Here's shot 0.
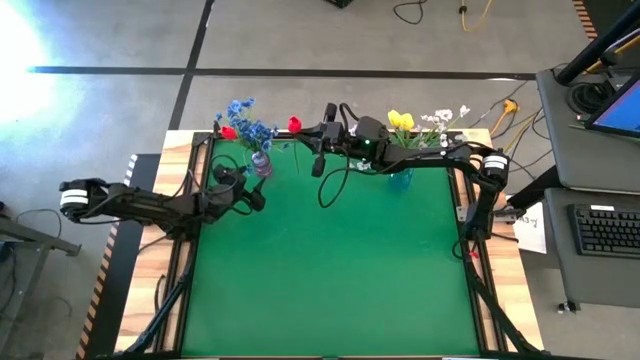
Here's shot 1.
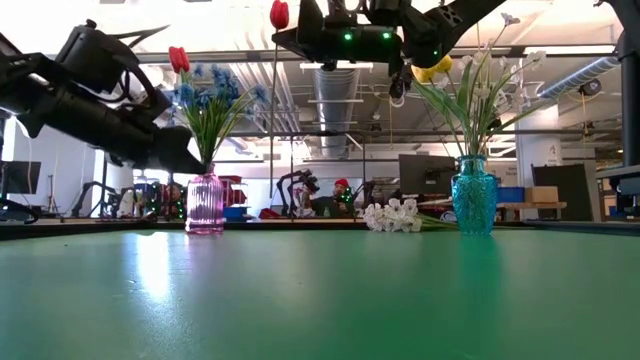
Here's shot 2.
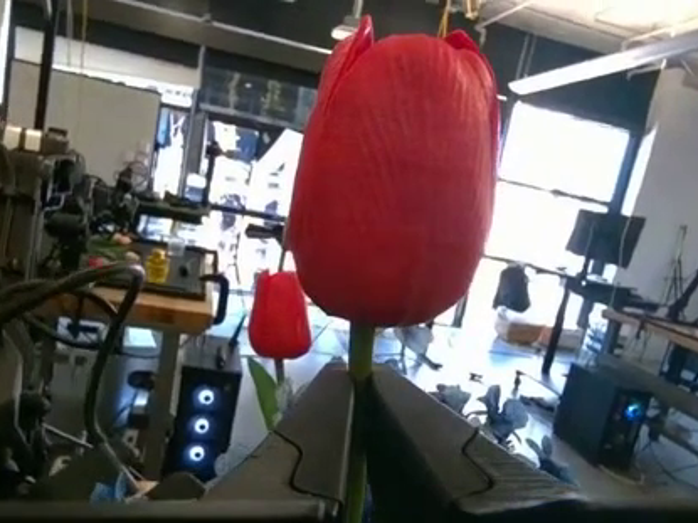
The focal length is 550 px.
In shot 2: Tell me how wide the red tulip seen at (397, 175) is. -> 0.034 metres
